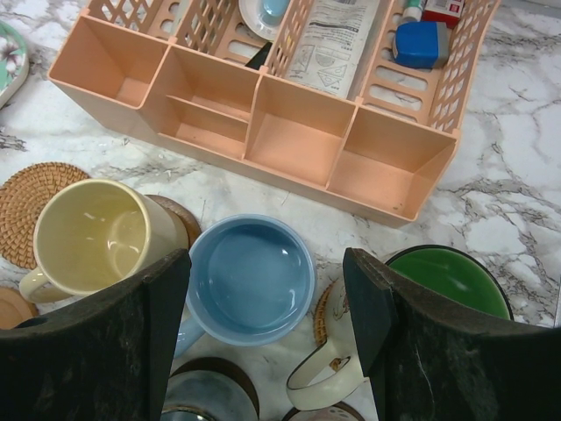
Prompt: How far from the camera would you say pixel <326, 391> is? (Unit: centimetres)
Response: Approx. 21.3 cm

Prompt: the depth at pixel <479, 242>? (Unit: centimetres)
Response: Approx. 33.8 cm

Prompt: Pixel <493, 188> — depth? (Unit: centimetres)
Response: Approx. 34.9 cm

Prompt: what is distance of pixel <481, 198> to the camera
(Unit: centimetres)
Response: Approx. 34.7 cm

Prompt: Taking 70 cm as the threshold, is pixel <459, 78> beyond it from the camera? (Y/N)
Response: N

Prompt: Work out how far pixel <249, 399> is from the camera's viewpoint. (Unit: centimetres)
Response: Approx. 27.4 cm

Prompt: What's the 3D distance pixel <479, 242> to pixel <249, 399>? (Unit: centimetres)
Response: Approx. 26.0 cm

